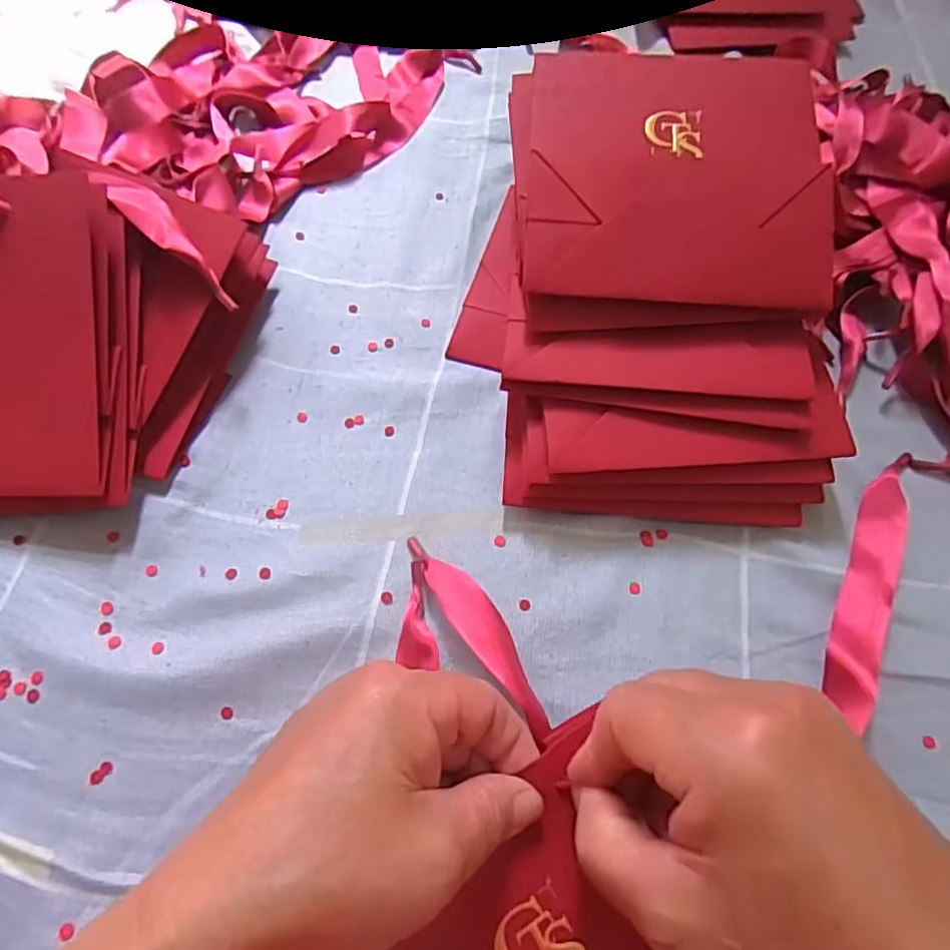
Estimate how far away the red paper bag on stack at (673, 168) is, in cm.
29.7
